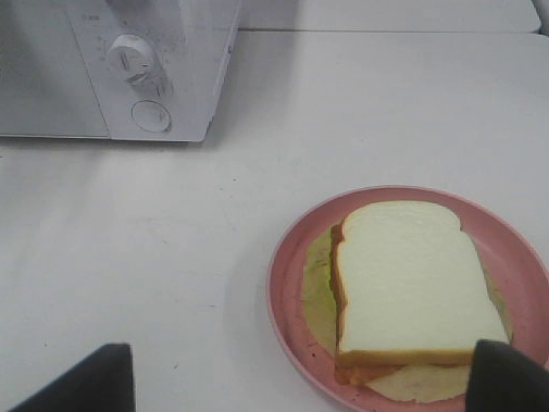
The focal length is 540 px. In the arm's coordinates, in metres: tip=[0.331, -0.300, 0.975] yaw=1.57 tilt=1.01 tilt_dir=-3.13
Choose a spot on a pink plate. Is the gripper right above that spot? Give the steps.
Pink plate: pixel (290, 261)
Where the gripper would land: below the image
Error right in the image ~ -0.006 m
Error up in the image ~ 0.199 m
Image right, in the arm's axes = (cos(yaw), sin(yaw)) = (cos(1.57), sin(1.57)) = (0.001, 1.000)
Image up, in the arm's axes = (-sin(yaw), cos(yaw)) = (-1.000, 0.001)
Move = error right * image right + error up * image up = -0.006 * (0.001, 1.000) + 0.199 * (-1.000, 0.001) = (-0.199, -0.006) m
New position = tip + move = (0.331, -0.300) + (-0.199, -0.006) = (0.132, -0.306) m
Length of the move = sqrt((-0.199)**2 + (-0.006)**2) = 0.199 m
Lined up (within 0.02 m)? 0.199 >= 0.02, so no
